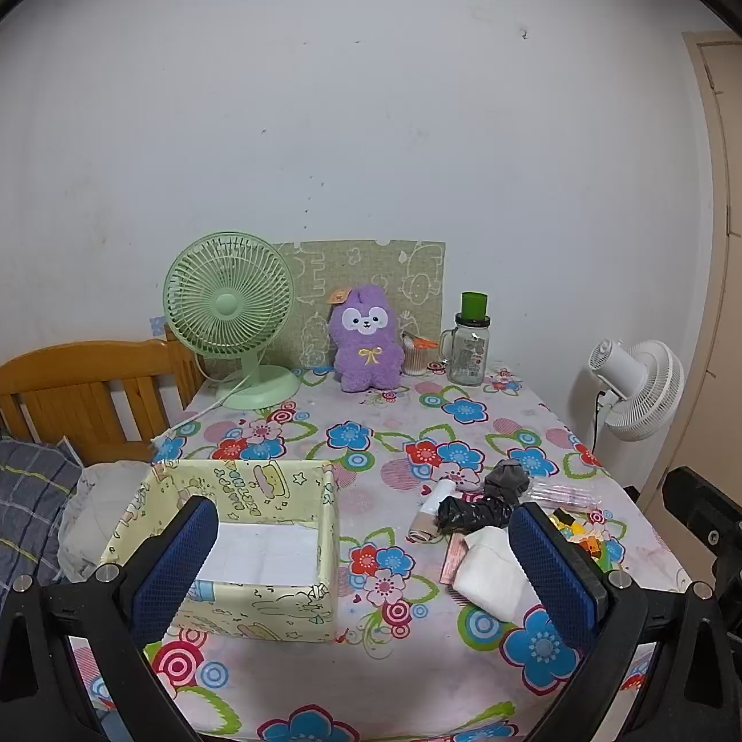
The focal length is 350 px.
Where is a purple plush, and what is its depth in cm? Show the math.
Pixel: (365, 340)
Opposite edges: (334, 343), (396, 334)
Apparent size = sqrt((396 - 334)^2 + (343 - 334)^2) = 63 px
Physical size: about 12.6 cm
Distance = focal length * physical size / apparent size = 350 * 12.6 / 63 = 70.0 cm
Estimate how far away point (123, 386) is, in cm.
75.3
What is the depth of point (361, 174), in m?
0.629
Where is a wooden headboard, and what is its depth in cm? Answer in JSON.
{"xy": [72, 388], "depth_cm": 72.9}
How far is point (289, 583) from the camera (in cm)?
31.3
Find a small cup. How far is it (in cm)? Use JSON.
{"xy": [415, 357], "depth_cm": 74.5}
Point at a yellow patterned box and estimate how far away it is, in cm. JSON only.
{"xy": [244, 548], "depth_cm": 34.9}
